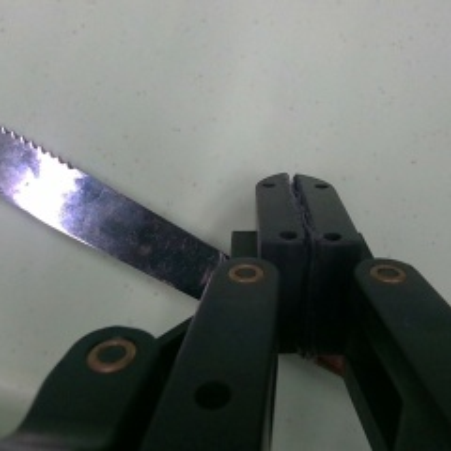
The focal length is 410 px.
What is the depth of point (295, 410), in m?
0.11
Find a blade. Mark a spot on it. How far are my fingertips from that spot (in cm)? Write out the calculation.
Where the fingertips would meet: at (299, 233), depth ≈ 11.2 cm
Blade: at (70, 202), depth ≈ 10.3 cm
Forward = object depth - fingertip depth = 10.3 - 11.2 = -0.9 cm
Right of the fingertips ≈ -5.9 cm
Down from the fingertips ≈ -0.8 cm
Straight-line distance = √(forward² + right² + down²) = √((-0.9)² + (-5.9)² + (-0.8)²) = 6.0 cm
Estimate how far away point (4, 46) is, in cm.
10.4
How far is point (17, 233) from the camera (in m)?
0.10
